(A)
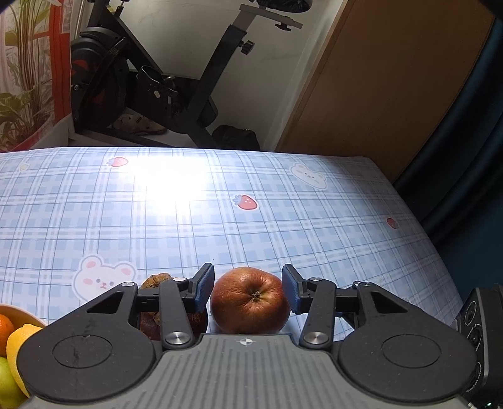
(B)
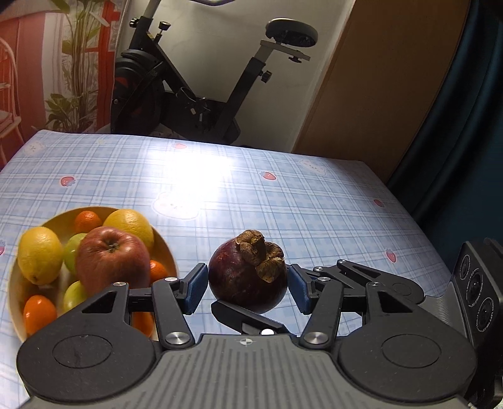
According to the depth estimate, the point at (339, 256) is 33.0 cm from the camera.
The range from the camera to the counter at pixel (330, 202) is 42.6 cm.
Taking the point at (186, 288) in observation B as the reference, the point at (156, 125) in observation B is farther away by 97.3 cm.
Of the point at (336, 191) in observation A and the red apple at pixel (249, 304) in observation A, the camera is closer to the red apple at pixel (249, 304) in observation A.
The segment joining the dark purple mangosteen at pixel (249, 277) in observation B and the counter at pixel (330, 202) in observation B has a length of 33.4 cm.
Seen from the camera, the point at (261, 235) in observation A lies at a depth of 26.7 cm.
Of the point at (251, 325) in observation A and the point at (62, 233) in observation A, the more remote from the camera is the point at (62, 233) in observation A.
